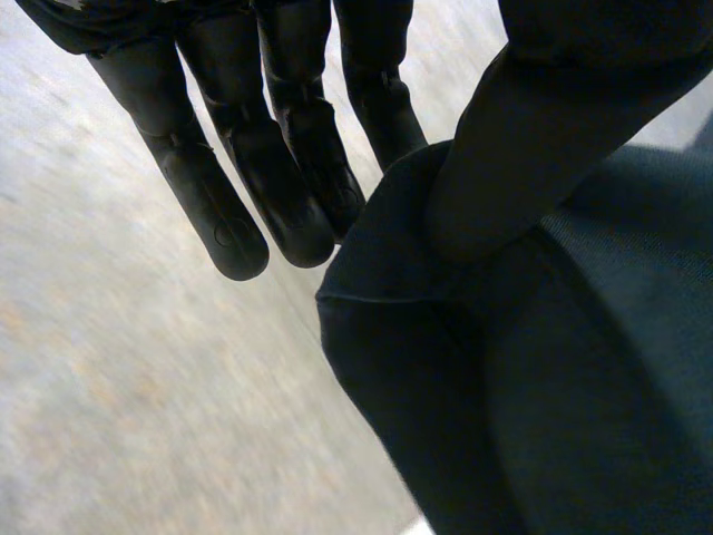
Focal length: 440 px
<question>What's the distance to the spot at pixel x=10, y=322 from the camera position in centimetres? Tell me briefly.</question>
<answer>It's about 59.1 cm away.</answer>
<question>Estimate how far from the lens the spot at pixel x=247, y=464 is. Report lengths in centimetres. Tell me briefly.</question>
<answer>Looks like 63.7 cm.</answer>
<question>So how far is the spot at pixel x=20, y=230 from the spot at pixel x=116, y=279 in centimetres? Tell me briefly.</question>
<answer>Straight line: 14.5 cm.</answer>
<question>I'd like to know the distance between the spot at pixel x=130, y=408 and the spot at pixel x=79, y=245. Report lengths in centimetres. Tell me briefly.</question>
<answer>Close to 24.6 cm.</answer>
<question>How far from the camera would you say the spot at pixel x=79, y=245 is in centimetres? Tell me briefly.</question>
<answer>About 63.1 cm.</answer>
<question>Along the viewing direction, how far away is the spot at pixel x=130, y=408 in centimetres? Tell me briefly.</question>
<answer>The camera is 61.1 cm from the spot at pixel x=130, y=408.</answer>
